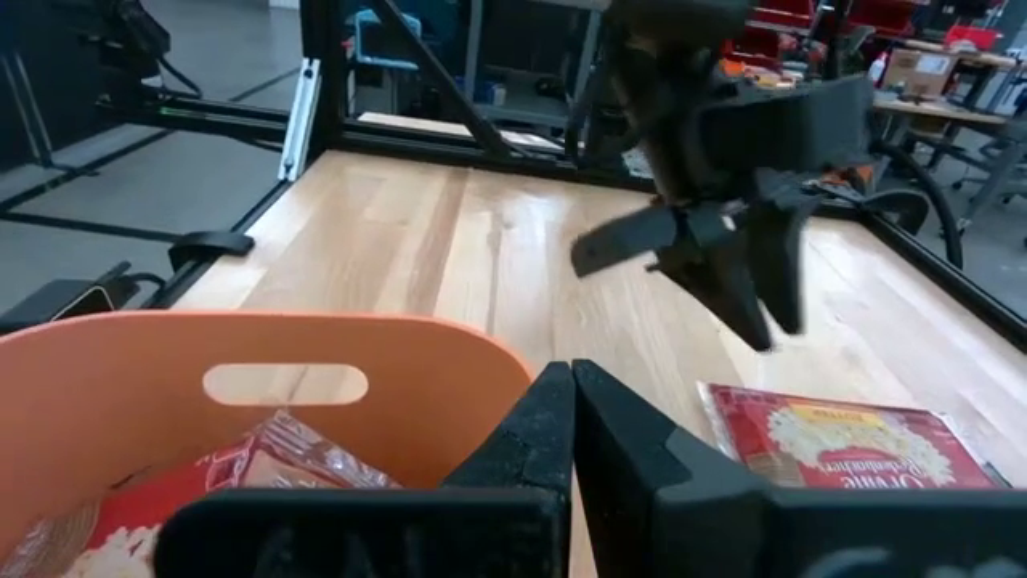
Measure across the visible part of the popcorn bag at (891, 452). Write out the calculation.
True size ~ 17.3 cm
Endpoints: (715, 430), (989, 465)
Size in the image = sqrt((989 - 715)**2 + (465 - 430)**2) = 276 px
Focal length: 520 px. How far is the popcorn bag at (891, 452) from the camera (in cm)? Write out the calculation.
Distance from the camera = focal length * true size / size in the image = 520 * 17.3 / 276 = 32.6 cm
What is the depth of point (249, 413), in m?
0.205
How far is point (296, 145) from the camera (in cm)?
57.6
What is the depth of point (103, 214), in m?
2.022
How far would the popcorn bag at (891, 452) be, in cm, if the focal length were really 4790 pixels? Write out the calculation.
Distance from the camera = focal length * true size / size in the image = 4790 * 17.3 / 276 = 300.2 cm
